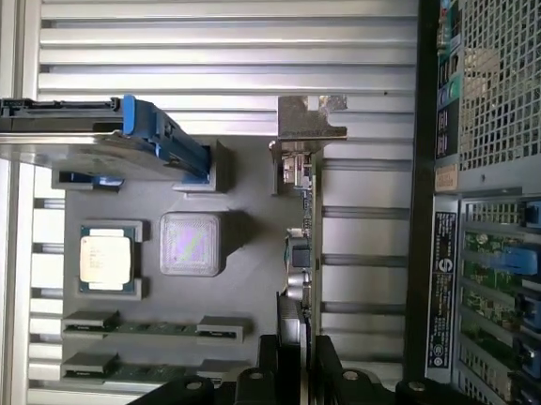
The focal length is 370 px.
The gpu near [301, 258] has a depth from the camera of 13 cm.
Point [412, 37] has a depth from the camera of 30 cm.
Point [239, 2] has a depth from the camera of 31 cm.
